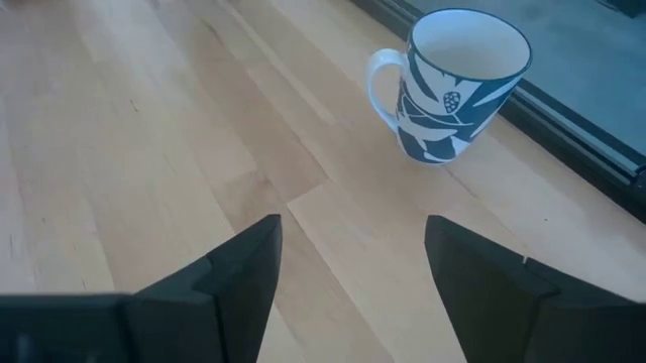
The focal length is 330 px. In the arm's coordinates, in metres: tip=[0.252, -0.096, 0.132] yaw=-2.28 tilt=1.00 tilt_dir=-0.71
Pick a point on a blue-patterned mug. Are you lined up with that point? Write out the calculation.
Blue-patterned mug: pixel (465, 61)
Going straight down, the gripper lands at: (339, 332)
Error right in the image ≈ 0.109 m
Error up in the image ≈ 0.195 m
Image right, in the arm's axes = (cos(yaw), sin(yaw)) = (cos(-2.28), sin(-2.28)) = (-0.651, -0.759)
Image up, in the arm's axes = (-sin(yaw), cos(yaw)) = (0.759, -0.651)
Move = error right × image right + error up × image up = 0.109 × (-0.651, -0.759) + 0.195 × (0.759, -0.651) = (0.077, -0.210) m
Target = tip + move = (0.252, -0.096) + (0.077, -0.210) = (0.329, -0.306) m
Length of the move = √(0.077² + (-0.210)²) = 0.224 m
Lined up (within 0.02 m)? 0.224 ≥ 0.02, so no
